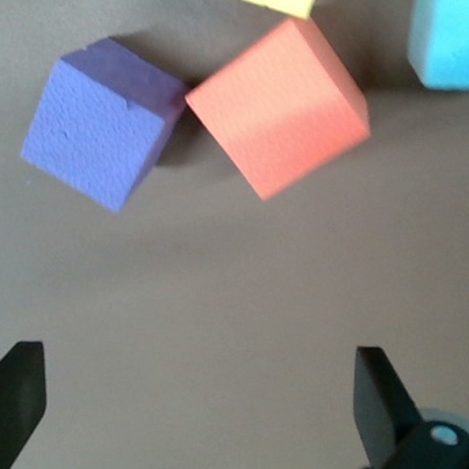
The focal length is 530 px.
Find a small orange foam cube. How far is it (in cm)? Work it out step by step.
Position in the image: (286, 108)
Endpoints: (243, 53), (325, 161)
Size in the image = √((325 - 243)² + (161 - 53)²) = 136 px
Physical size ≈ 6.0 cm
Distance from the camera = focal length × physical size / size in the image = 530 × 6.0 / 136 = 23.4 cm
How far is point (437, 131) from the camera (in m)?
0.29
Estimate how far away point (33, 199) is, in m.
0.35
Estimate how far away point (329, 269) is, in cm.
33.2
